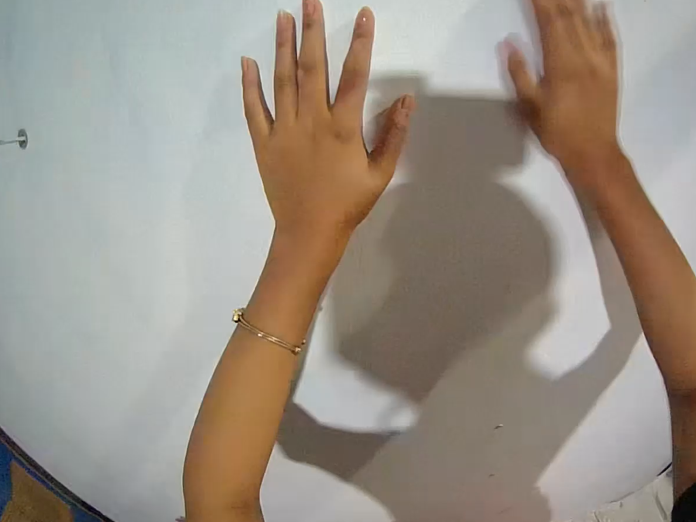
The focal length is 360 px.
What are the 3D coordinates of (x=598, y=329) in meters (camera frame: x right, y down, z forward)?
(0.301, 0.090, 0.358)

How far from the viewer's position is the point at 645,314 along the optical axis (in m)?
0.225

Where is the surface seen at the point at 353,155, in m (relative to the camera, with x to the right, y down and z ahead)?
(0.002, -0.069, 0.229)

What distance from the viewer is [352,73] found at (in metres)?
0.211

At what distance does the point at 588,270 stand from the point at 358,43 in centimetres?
30.4

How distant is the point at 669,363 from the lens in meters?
0.205

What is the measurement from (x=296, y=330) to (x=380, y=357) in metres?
0.148

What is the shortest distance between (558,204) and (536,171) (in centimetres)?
4.0

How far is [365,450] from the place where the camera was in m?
0.464

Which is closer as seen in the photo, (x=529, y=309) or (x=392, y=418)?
(x=529, y=309)

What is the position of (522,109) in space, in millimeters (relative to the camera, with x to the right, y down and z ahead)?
(129, -114, 231)

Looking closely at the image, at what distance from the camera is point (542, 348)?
0.368 metres

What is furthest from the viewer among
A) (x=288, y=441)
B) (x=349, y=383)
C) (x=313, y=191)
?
(x=288, y=441)

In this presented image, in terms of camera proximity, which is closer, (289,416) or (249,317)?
(249,317)

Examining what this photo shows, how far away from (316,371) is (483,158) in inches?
10.70

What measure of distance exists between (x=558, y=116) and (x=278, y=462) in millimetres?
545

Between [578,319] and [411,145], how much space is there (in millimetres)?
282

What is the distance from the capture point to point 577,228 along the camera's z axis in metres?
0.279

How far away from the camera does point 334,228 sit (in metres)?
0.239

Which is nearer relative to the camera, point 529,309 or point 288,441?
point 529,309

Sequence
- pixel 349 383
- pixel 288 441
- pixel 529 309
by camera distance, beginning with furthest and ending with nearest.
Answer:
1. pixel 288 441
2. pixel 349 383
3. pixel 529 309

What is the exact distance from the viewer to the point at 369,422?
42.9 centimetres

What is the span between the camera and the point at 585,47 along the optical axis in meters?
0.177
